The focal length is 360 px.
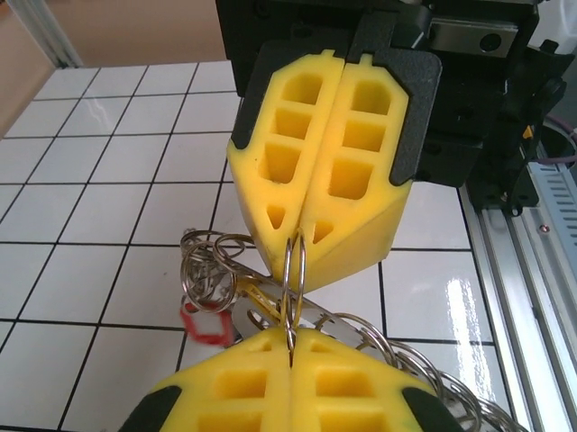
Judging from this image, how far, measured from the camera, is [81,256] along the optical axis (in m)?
0.43

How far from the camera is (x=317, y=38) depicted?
0.362 ft

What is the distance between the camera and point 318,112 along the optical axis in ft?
0.32

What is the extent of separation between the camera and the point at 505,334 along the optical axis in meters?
0.33

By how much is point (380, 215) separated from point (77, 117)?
2.166 ft

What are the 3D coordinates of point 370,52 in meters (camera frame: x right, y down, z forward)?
(0.024, -0.047, 0.101)

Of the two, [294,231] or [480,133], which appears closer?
[294,231]

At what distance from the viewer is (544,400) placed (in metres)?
0.30

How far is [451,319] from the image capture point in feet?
1.13

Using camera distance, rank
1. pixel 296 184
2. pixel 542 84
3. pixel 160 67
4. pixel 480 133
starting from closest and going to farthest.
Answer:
1. pixel 296 184
2. pixel 480 133
3. pixel 542 84
4. pixel 160 67

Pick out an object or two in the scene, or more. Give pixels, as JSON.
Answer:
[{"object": "flat metal key blade", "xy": [270, 310]}, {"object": "keyring", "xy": [294, 274]}]

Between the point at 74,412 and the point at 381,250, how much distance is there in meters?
0.36

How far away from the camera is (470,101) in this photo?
0.406 feet

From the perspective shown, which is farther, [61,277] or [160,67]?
[160,67]

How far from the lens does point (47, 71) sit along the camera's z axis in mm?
717

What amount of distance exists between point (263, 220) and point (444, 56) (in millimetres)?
86

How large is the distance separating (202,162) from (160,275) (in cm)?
17.8

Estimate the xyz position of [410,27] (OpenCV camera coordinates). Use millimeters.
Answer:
(36, -55, 101)
